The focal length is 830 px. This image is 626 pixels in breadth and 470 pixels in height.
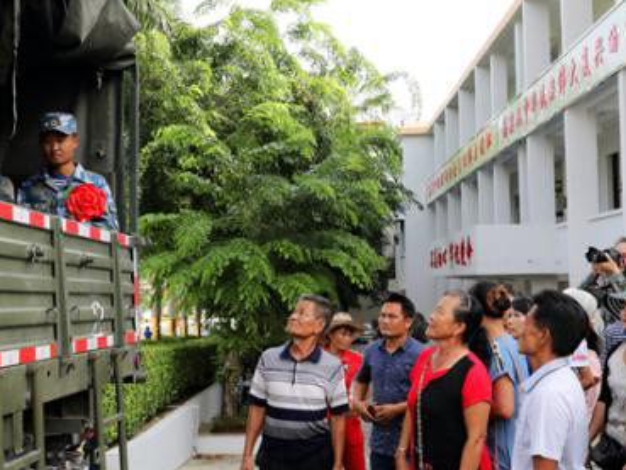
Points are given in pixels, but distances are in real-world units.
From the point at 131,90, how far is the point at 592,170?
10269mm

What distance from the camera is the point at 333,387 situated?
4.23 meters

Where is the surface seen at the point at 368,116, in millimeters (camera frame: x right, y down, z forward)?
(949, -2026, 14194)

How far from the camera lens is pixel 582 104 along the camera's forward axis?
13.5 meters

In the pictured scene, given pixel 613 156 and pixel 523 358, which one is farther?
pixel 613 156

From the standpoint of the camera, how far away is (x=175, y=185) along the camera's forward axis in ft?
32.7

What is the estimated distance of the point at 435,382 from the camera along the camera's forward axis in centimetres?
382

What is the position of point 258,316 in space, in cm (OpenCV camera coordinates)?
(-65, 97, 984)

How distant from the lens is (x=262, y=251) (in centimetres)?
938

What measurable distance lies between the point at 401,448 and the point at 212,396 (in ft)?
25.3

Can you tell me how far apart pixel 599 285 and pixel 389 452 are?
1874 mm

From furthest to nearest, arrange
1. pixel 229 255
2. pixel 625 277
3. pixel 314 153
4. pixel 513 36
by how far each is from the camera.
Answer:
1. pixel 513 36
2. pixel 314 153
3. pixel 229 255
4. pixel 625 277

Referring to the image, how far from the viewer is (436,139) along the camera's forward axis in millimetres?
29810

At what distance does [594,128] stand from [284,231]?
650 cm

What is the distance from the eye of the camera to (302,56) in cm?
1223

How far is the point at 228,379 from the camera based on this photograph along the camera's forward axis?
11.1 meters

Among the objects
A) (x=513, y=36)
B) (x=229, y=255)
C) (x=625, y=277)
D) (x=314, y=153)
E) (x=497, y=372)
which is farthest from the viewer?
(x=513, y=36)

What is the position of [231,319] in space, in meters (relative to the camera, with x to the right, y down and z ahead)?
(-1.01, 1.05, 10.24)

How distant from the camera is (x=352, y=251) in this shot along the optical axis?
10.1 m

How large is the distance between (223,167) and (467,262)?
9.08m

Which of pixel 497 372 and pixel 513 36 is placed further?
pixel 513 36

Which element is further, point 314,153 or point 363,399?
point 314,153

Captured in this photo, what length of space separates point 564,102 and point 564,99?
0.19 feet
